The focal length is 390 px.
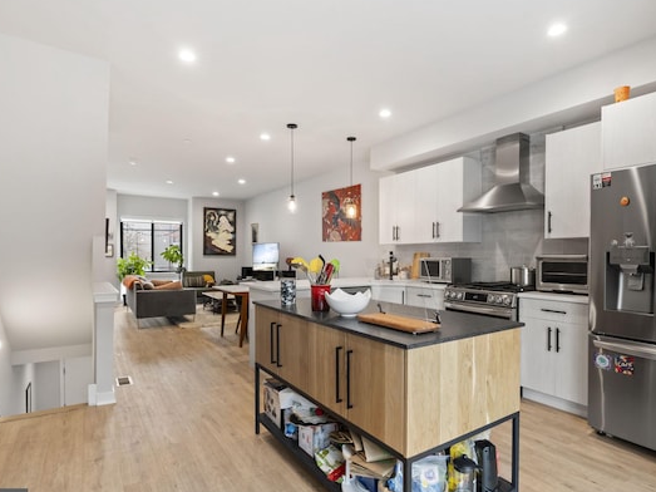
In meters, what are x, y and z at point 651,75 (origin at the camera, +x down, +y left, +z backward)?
(-1.17, -2.23, -2.60)

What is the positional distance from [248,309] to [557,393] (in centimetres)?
359

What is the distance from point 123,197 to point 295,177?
16.9 feet

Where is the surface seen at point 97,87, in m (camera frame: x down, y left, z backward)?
(-1.24, 1.80, -3.13)

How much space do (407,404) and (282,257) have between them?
752 centimetres

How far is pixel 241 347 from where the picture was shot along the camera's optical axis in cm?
535

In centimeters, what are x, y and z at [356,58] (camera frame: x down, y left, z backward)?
(-144, -22, -299)

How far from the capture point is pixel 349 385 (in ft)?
6.01

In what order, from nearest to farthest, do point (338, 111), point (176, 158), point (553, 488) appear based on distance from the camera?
point (553, 488), point (338, 111), point (176, 158)

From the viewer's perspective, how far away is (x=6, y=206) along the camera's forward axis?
11.3 feet

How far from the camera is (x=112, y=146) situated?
559cm

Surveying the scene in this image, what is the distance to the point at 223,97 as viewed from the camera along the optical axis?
3783 millimetres

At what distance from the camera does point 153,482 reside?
7.28 ft

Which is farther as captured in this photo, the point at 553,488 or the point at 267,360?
the point at 267,360

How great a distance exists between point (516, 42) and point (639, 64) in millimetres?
879

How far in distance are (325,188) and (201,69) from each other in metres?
4.23

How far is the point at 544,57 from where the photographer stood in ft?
9.48

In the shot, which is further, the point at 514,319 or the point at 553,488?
the point at 514,319

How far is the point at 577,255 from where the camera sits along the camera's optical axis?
131 inches

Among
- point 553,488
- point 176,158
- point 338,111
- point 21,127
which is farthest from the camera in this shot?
point 176,158

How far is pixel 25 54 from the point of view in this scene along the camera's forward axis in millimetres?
2859

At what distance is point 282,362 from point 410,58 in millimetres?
2414

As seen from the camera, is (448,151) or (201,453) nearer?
(201,453)
